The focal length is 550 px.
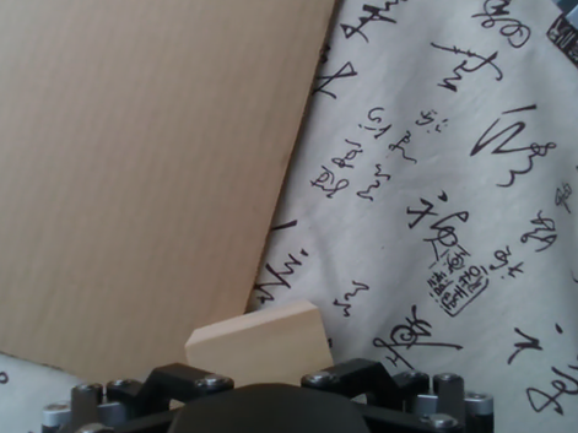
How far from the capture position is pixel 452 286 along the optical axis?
30.3 centimetres

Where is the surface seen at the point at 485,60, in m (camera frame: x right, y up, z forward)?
(0.111, 0.088, 0.315)

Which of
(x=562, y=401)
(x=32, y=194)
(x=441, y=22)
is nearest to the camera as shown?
(x=562, y=401)

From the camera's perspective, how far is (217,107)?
31.1 cm

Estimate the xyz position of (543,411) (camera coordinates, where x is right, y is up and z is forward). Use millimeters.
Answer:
(128, -99, 286)

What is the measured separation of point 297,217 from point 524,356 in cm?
13.8

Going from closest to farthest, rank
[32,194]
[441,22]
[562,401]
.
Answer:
[562,401], [32,194], [441,22]

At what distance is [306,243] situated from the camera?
1.005ft

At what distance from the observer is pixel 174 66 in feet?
1.03

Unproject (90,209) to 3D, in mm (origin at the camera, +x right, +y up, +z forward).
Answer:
(-109, 4, 302)

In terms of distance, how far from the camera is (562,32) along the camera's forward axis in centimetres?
30.3

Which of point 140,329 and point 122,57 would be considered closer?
point 140,329

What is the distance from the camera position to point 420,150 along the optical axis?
313mm

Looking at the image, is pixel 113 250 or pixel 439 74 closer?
pixel 113 250

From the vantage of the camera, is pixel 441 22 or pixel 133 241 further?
pixel 441 22

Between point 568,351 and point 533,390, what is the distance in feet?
0.09

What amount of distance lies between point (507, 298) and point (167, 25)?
0.24 m

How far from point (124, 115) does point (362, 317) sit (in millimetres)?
172

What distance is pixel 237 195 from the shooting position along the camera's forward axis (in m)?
0.30

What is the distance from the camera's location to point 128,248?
0.984ft

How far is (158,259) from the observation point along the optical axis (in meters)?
0.30

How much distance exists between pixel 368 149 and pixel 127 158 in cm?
13.5

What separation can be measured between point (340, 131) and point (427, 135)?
0.05m
